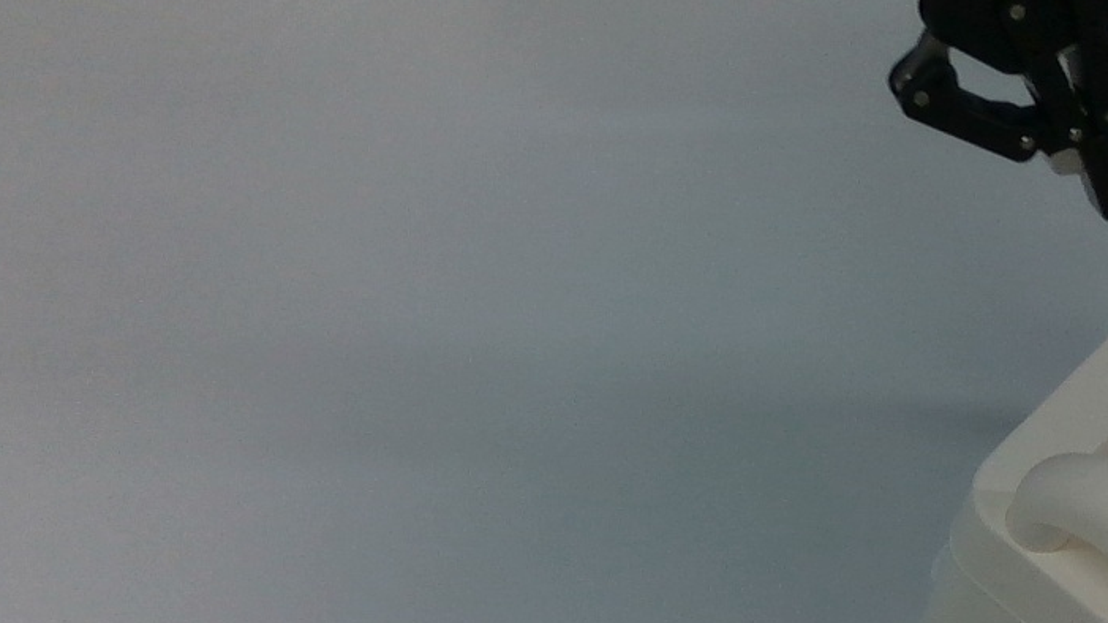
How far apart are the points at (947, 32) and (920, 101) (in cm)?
2.7
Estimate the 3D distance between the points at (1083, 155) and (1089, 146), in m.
0.004
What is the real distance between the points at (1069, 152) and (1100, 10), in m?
0.06
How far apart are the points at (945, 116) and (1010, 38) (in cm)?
3.7
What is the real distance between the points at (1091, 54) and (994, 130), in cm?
4.4
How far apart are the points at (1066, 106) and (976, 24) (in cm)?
5.0
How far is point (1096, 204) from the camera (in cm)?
56.4
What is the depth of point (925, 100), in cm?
52.3
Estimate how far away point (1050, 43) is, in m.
0.52
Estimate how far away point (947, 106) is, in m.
0.53
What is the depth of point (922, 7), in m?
0.52
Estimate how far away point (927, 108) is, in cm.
52.5
